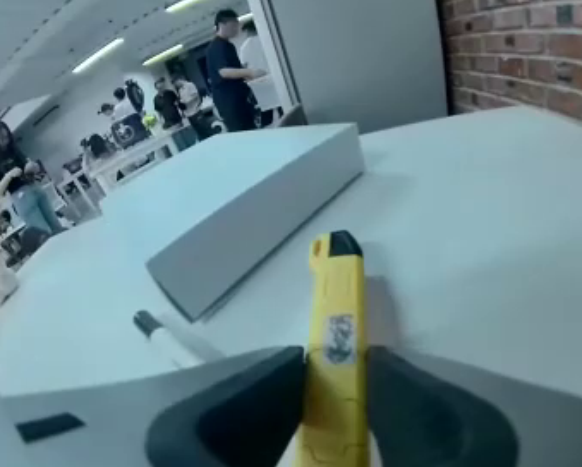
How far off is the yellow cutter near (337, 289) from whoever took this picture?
about 0.120m
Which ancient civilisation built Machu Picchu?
Machu Picchu was built by the Inca.
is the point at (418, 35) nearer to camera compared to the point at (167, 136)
yes
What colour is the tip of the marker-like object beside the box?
Its tip is black.
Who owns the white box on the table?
I can't tell who owns the box from the photo.
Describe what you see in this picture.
A gripper with dark fingers is at a yellow tool on a white table, with a white box and a marker-like object nearby, and people standing and working at tables in the room behind.
